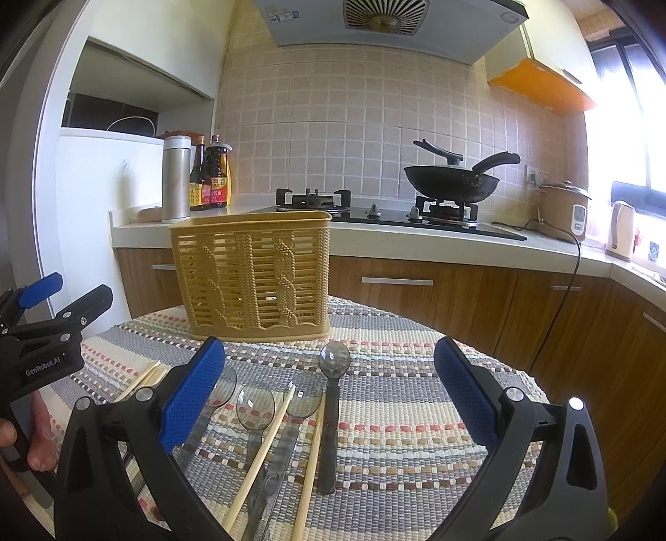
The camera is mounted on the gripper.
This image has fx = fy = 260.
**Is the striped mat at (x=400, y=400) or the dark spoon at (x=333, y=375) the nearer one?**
striped mat

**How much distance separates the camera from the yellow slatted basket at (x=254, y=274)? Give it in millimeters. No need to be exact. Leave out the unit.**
269

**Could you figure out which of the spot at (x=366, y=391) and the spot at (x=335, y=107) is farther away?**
spot at (x=335, y=107)

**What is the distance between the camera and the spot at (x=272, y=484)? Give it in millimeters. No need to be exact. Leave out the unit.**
129

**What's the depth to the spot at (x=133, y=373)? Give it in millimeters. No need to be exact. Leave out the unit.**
209

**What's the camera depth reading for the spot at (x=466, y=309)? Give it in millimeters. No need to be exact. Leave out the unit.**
511

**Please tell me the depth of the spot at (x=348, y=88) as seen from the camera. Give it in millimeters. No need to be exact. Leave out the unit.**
869

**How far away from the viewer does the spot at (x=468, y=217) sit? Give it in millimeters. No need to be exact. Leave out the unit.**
760

